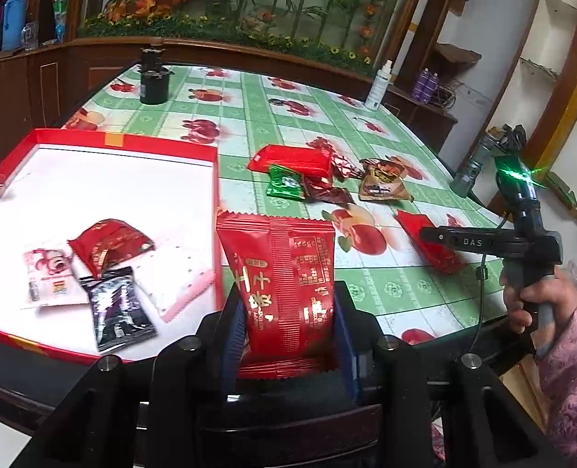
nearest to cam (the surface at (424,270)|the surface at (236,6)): surface at (424,270)
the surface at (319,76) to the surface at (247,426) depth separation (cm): 122.8
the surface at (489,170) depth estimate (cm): 130.6
